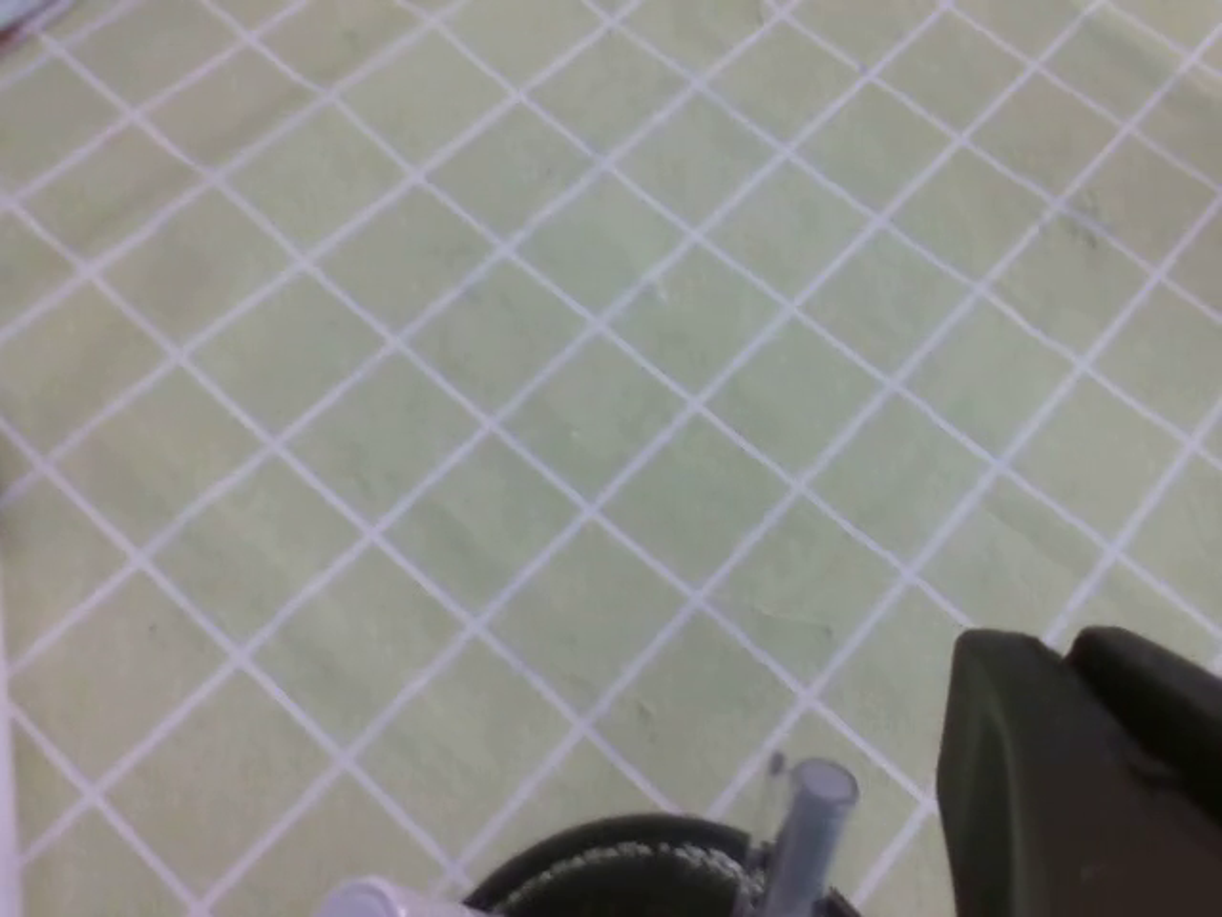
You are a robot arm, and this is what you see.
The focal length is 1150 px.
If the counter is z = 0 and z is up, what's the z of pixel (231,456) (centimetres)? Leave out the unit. 0.0
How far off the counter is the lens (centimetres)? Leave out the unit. 30.4
